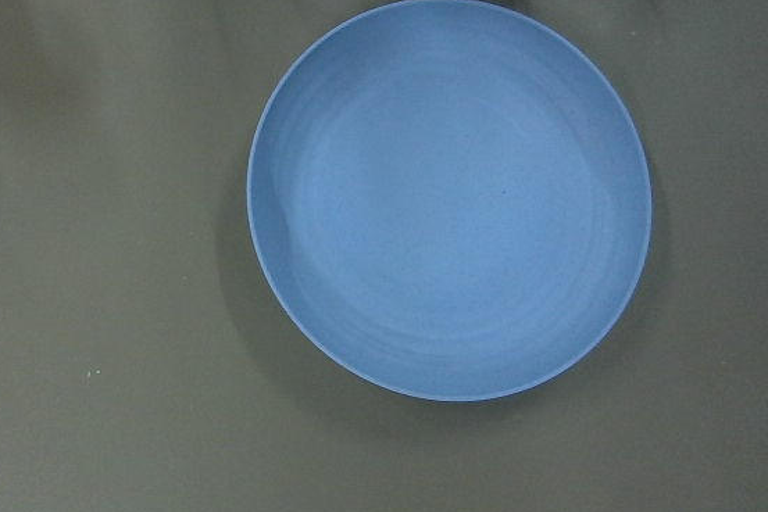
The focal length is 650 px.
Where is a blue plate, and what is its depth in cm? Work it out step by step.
Location: (449, 186)
Opposite edges: (247, 199), (650, 199)
Apparent span = 650 - 247 = 403 px
True span ≈ 22.9 cm
Distance from the camera = focal length × true span / apparent span = 650 × 22.9 / 403 = 36.9 cm
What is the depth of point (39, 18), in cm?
38.0
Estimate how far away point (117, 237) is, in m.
0.367
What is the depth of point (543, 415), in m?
0.368
